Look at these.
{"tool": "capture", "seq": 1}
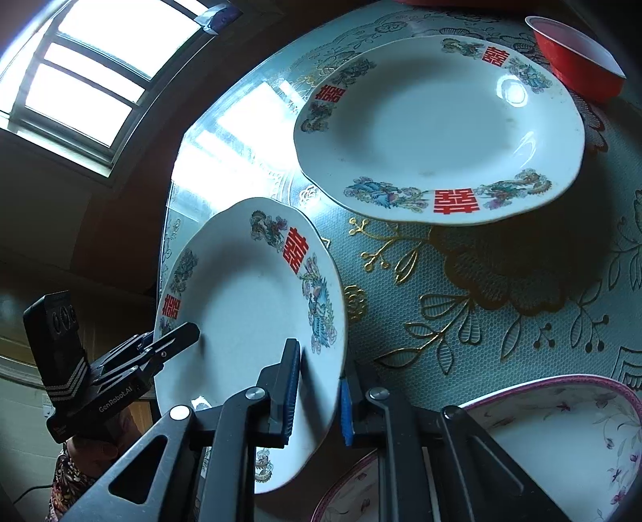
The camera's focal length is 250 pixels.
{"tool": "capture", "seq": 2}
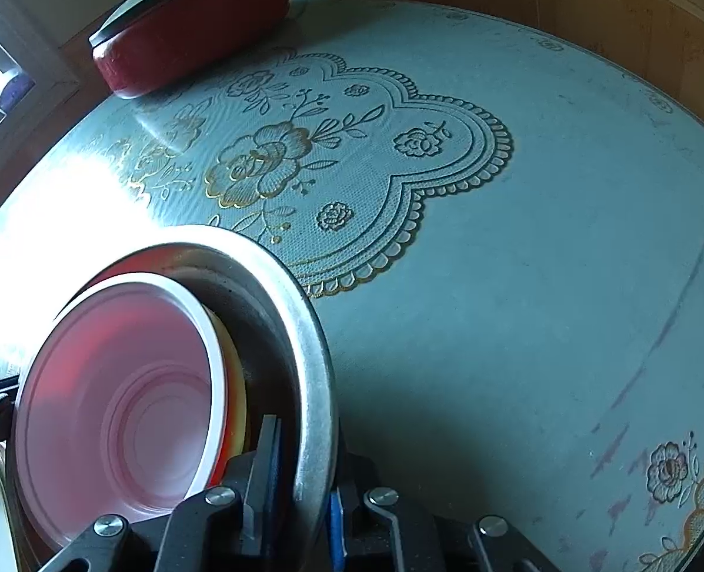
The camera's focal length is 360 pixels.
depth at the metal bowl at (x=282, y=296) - 108 mm
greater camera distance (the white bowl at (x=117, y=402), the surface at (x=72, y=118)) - the surface at (x=72, y=118)
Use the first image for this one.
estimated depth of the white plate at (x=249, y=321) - 169 mm
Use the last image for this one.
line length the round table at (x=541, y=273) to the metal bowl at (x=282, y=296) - 121 mm
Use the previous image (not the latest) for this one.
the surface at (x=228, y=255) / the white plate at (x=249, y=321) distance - 54 mm
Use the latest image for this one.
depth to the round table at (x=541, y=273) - 155 mm
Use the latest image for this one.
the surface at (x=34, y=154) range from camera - 860 mm
